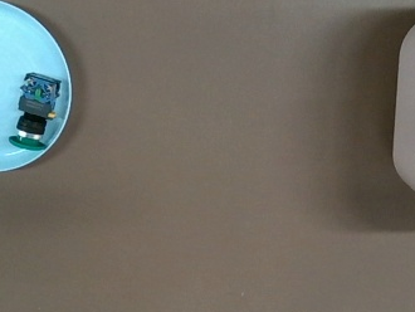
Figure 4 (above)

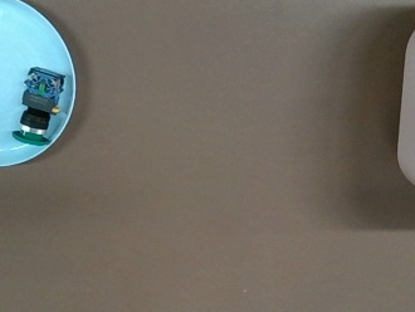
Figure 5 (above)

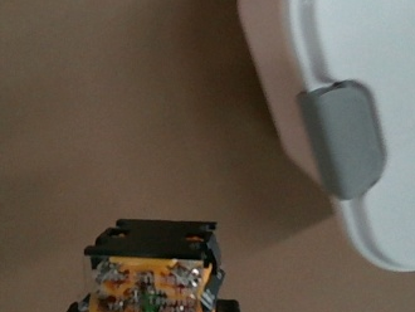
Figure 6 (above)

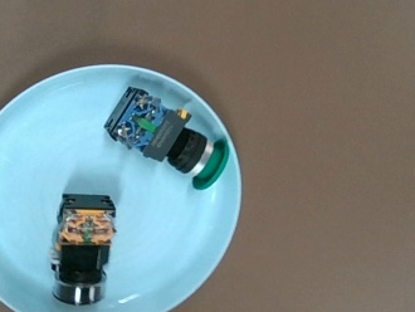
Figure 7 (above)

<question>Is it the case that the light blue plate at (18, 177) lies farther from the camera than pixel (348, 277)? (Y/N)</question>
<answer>N</answer>
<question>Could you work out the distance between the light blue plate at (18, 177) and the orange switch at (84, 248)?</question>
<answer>The distance is about 6.3 centimetres.</answer>
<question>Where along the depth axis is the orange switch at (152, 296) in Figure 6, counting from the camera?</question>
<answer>13.0 centimetres, roughly.</answer>
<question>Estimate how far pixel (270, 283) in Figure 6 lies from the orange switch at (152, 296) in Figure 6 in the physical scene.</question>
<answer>approx 35.8 centimetres</answer>
